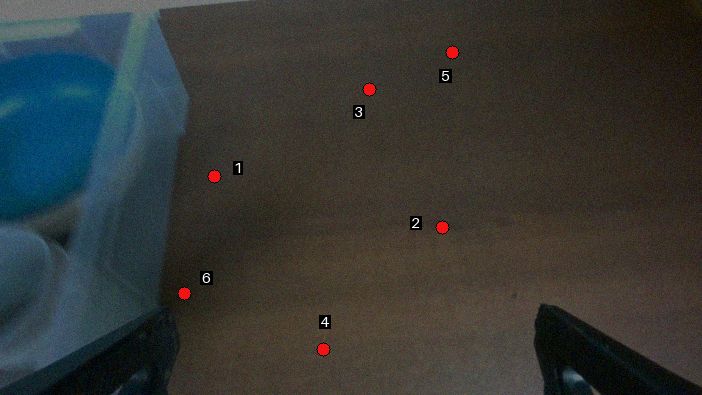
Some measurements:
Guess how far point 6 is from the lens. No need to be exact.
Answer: About 33 centimetres
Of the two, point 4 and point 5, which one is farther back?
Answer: Point 5
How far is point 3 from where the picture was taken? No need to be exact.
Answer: About 45 centimetres
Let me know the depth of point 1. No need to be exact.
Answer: About 39 centimetres
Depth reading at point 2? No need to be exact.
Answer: About 36 centimetres
